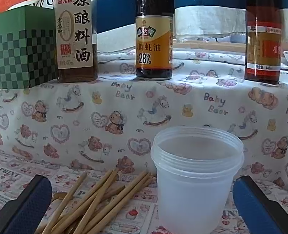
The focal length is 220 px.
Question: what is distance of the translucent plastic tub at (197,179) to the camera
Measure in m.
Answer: Depth: 0.182 metres.

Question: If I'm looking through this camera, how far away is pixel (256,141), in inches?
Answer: 11.6 inches, roughly.

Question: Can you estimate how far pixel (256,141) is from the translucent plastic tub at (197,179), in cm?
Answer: Roughly 16.6 centimetres.

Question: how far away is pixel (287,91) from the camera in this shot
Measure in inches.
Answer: The camera is 10.6 inches from pixel (287,91).

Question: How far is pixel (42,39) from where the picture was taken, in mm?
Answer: 320 millimetres or so.

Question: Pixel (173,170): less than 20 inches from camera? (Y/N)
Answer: Y

